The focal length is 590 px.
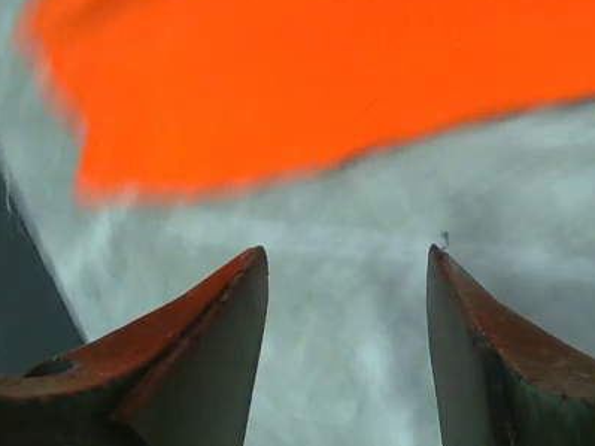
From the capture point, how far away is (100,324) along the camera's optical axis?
31.3cm

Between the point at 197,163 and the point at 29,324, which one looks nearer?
the point at 197,163

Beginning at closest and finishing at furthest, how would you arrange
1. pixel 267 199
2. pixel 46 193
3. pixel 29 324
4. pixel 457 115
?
pixel 457 115, pixel 267 199, pixel 46 193, pixel 29 324

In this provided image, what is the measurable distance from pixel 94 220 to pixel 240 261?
0.174 meters

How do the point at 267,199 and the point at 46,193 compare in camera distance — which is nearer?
the point at 267,199

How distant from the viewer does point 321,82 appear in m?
0.193

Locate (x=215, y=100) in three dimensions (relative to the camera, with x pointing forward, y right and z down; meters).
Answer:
(0.222, -0.030, -0.046)

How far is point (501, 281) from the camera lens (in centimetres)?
18.2

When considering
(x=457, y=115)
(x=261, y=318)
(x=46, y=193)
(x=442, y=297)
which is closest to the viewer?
(x=442, y=297)

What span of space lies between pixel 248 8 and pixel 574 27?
0.109 meters

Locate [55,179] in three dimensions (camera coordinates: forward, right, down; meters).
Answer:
(0.297, -0.116, -0.021)

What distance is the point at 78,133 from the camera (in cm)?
27.7

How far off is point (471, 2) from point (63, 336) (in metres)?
0.276

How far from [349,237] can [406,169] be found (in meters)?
0.035

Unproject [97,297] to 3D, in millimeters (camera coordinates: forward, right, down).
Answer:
(307, -99, 37)

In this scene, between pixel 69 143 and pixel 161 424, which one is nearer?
pixel 161 424

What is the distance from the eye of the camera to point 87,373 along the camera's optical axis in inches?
3.02

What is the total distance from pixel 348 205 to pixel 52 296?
19.4cm

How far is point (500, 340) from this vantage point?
8.6 cm

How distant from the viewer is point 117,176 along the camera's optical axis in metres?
0.270

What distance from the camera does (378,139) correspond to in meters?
0.189

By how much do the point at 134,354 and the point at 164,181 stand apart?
17.3 cm

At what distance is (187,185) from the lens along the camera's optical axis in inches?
9.66
